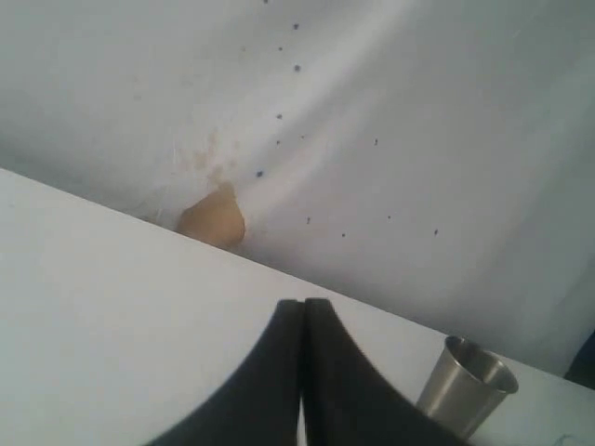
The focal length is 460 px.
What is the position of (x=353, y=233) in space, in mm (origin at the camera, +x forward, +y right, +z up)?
(828, 104, -57)

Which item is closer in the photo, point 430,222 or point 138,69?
point 138,69

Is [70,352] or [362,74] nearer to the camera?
[70,352]

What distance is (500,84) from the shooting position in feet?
2.431

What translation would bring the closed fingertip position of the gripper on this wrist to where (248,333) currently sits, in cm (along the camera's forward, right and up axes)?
(48.6, -6.4, -14.1)

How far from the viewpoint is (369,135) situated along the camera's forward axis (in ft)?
2.504

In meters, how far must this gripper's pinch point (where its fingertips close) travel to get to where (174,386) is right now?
0.402

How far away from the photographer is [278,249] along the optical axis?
2.737ft

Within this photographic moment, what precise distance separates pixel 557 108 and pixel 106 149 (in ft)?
2.438

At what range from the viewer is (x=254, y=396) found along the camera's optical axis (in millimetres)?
73

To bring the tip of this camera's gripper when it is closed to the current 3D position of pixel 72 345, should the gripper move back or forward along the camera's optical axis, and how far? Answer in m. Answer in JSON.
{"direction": "forward", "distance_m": 0.342}

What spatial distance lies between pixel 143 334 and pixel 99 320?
0.049m

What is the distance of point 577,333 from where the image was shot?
0.928 meters

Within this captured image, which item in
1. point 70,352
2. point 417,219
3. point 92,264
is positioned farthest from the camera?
point 417,219

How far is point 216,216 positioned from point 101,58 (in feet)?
1.011

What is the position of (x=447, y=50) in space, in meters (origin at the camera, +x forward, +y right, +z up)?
(0.718, 0.236, 0.237)

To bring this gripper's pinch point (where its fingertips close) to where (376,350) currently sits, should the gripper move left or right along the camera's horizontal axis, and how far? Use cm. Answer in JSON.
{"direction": "right", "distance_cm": 12.3}

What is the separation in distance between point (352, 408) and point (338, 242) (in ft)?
2.519

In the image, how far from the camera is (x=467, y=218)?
82.6 cm

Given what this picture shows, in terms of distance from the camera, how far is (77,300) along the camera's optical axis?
52.3cm

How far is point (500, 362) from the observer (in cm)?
54.1

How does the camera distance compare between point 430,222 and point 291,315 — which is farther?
point 430,222

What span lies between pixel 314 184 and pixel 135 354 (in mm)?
413

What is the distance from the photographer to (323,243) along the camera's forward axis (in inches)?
32.82

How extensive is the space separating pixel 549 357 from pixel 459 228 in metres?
0.370

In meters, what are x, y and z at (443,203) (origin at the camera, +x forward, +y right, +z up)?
(0.813, 0.262, -0.003)

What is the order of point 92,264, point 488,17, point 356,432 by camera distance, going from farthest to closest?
point 488,17
point 92,264
point 356,432
